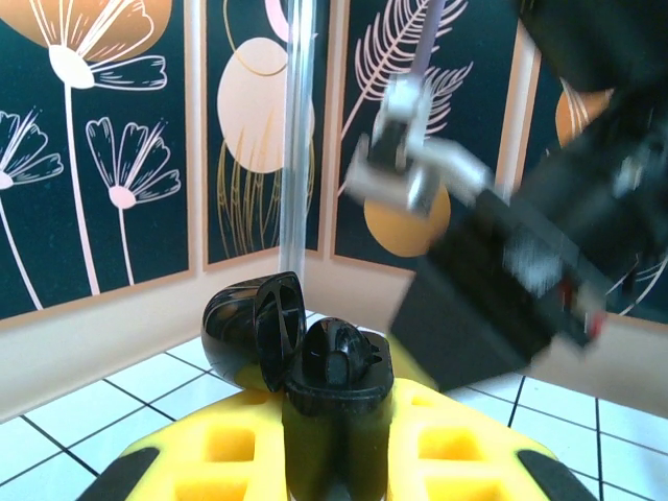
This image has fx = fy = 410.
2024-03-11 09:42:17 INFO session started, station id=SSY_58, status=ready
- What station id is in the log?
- SSY_58
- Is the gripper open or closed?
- The yellow gripper looks closed around a glossy black object.
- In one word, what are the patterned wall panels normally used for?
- Decoration
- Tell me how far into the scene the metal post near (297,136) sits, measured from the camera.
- 34.3 inches
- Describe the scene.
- Yellow gripper fingers are at the bottom with glossy black objects between and beside them, above a white tiled surface with dark lines. Behind stand dark panels decorated with flowers, leaves and rounded shapes, along with a pale upright post. A blurry dark shape with white parts fills much of the right side.
